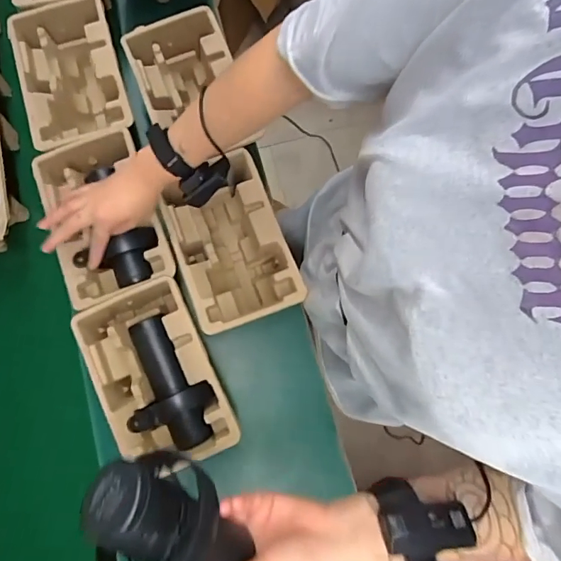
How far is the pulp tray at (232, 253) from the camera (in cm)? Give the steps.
Endpoints: (230, 154), (293, 306)
Actual size ≈ 24.3 cm
Size in pixels = sqrt((293 - 230)^2 + (306 - 154)^2) = 165 px
Focal length ≈ 450 px
Depth = focal length * actual size / size in pixels = 450 * 24.3 / 165 = 66.3 cm
